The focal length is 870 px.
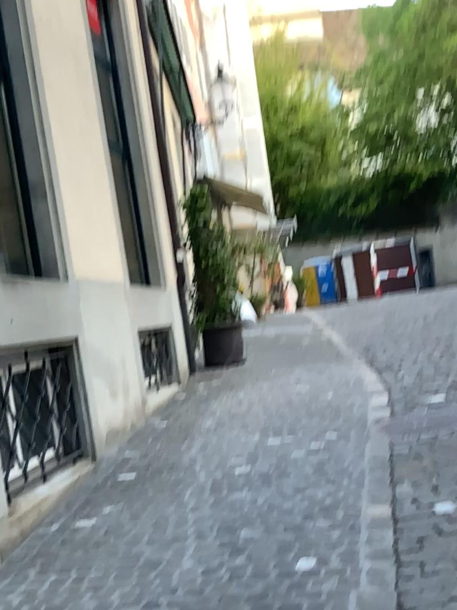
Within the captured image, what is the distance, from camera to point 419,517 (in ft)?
12.6

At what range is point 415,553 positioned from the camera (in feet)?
11.1

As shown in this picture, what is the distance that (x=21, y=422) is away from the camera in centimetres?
481

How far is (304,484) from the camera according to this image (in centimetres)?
466

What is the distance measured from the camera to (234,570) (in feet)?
11.7

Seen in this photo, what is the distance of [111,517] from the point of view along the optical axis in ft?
15.3

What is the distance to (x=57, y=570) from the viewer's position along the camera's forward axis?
3941 mm

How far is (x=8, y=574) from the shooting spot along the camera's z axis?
3993mm

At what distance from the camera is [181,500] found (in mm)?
4749
